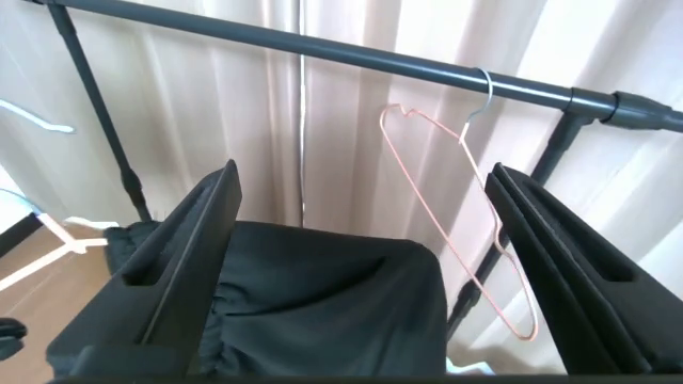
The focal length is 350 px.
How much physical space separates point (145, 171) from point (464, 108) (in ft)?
3.229

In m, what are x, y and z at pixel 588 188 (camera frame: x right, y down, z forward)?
(0.490, -0.012, 0.660)

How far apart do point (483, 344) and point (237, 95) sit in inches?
43.01

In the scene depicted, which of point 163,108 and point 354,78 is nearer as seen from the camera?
point 354,78

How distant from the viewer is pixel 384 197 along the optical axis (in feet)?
2.835

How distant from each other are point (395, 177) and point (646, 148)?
0.460m

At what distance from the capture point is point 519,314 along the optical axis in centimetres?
98.8

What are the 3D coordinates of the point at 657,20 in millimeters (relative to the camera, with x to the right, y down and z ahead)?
(437, -237, 459)

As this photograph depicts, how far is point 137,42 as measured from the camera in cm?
77.9

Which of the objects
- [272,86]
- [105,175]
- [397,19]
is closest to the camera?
[397,19]

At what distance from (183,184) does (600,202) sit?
1.096 meters

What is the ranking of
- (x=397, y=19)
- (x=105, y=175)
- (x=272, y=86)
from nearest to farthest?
(x=397, y=19) → (x=272, y=86) → (x=105, y=175)

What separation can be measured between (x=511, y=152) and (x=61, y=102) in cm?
123.5

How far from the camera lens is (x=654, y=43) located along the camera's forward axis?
47.4cm

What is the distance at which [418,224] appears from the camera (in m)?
0.909

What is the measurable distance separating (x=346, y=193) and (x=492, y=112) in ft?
1.361

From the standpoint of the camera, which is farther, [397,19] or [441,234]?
[441,234]

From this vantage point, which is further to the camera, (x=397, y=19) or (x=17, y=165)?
(x=17, y=165)

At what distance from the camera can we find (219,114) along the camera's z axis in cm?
85.2

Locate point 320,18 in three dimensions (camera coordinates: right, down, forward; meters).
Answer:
(-0.030, -0.313, 0.607)

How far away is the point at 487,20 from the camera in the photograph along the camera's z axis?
52.7 cm

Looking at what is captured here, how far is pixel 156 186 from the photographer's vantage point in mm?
1144

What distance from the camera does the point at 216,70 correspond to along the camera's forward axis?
0.768 m
